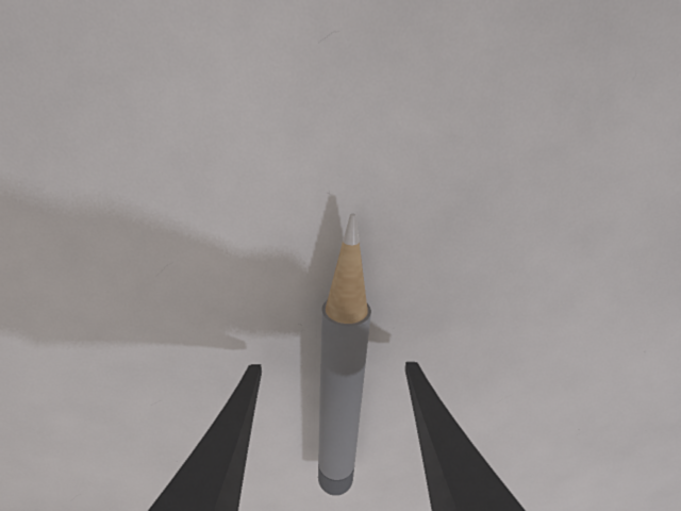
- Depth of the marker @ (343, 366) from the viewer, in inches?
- The depth is 5.3 inches.
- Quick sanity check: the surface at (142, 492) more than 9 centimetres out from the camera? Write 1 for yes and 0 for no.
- 1
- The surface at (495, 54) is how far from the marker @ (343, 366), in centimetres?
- Approximately 10.7 centimetres.
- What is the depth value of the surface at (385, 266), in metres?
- About 0.134 metres.
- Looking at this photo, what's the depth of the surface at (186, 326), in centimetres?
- The surface at (186, 326) sits about 14.3 centimetres away.
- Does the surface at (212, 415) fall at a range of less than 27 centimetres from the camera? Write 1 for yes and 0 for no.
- 1
